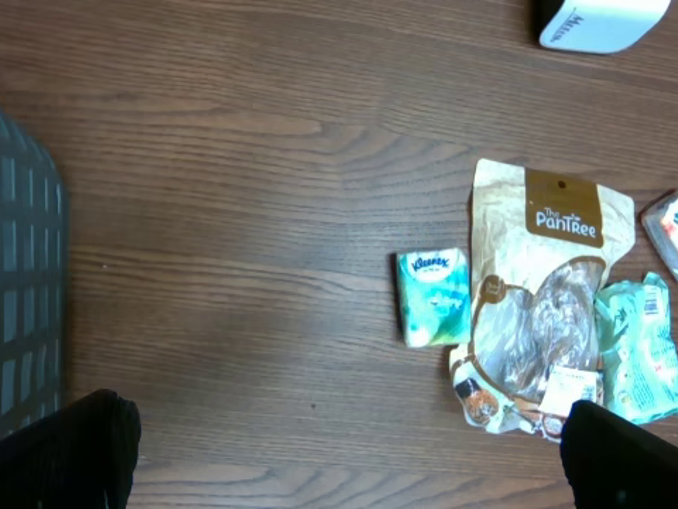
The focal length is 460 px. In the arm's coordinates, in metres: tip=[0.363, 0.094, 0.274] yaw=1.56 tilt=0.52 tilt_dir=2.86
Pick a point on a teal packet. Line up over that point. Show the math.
Teal packet: pixel (646, 396)
Spot straight below the gripper: (291, 312)
Gap right in the image ≈ 0.299 m
Gap up in the image ≈ -0.070 m
Image right, in the arm's axes = (cos(yaw), sin(yaw)) = (cos(1.56), sin(1.56)) = (0.011, 1.000)
Image up, in the arm's axes = (-sin(yaw), cos(yaw)) = (-1.000, 0.011)
Move = gap right × image right + gap up × image up = 0.299 × (0.011, 1.000) + (-0.070) × (-1.000, 0.011) = (0.073, 0.298) m
Goal = tip + move = (0.363, 0.094) + (0.073, 0.298) = (0.436, 0.392) m
Distance to move = √(0.073² + 0.298²) = 0.307 m
Lined up already (within 0.02 m)? 0.307 ≥ 0.02, so no
